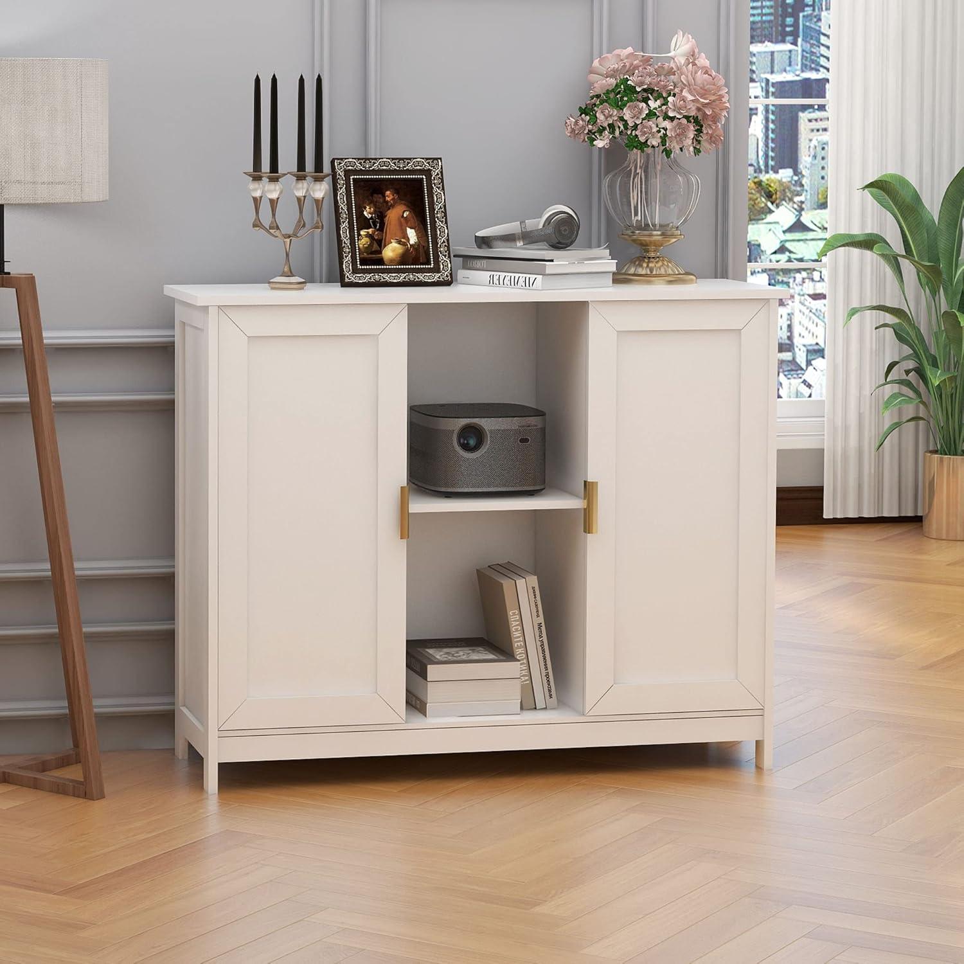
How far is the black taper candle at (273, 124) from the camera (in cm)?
518.2
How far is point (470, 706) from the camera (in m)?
5.406
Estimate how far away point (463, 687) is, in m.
5.399
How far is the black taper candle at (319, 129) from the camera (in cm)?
517.6
